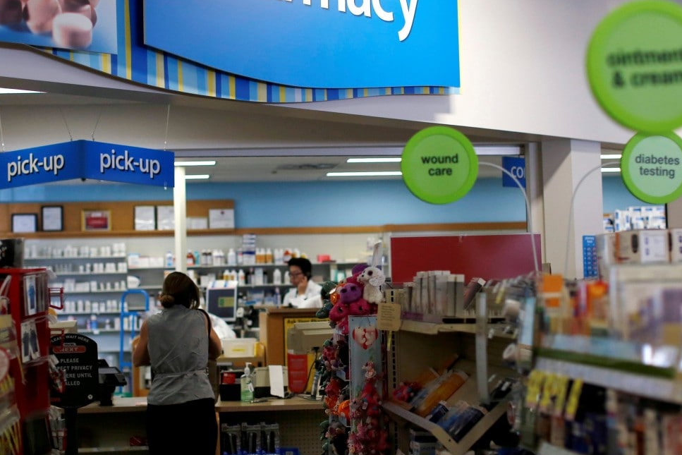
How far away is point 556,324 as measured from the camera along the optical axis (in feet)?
8.55

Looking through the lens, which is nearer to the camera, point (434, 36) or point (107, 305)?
point (434, 36)

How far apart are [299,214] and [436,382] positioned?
1097cm

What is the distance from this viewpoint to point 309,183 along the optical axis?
15.1 metres

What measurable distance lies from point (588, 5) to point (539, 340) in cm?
664

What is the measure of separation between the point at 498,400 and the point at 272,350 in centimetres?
465

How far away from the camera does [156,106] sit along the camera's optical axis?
8885 mm

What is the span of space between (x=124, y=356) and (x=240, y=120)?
633cm

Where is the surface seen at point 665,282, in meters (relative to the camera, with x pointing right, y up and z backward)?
(0.74, -0.12, -2.14)

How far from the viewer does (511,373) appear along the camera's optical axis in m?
3.89

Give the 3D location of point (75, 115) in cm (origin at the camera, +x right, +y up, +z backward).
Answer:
(-254, 107, -904)

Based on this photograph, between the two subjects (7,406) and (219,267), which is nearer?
(7,406)

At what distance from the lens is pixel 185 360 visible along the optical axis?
6.08 meters

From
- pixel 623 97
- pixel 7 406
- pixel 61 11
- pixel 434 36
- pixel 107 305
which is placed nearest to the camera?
pixel 623 97

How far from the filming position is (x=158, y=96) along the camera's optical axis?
605 cm

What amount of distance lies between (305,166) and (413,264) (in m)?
7.98

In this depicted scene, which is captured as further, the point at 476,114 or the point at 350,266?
the point at 350,266

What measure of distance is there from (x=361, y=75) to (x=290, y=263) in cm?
307

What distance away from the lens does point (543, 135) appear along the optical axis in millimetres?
8350

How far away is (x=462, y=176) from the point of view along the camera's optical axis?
4319mm

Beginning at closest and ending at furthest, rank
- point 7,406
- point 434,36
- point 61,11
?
point 7,406
point 61,11
point 434,36

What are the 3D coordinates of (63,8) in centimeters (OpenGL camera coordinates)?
(-160, 126, -543)

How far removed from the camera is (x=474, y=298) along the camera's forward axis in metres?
3.60
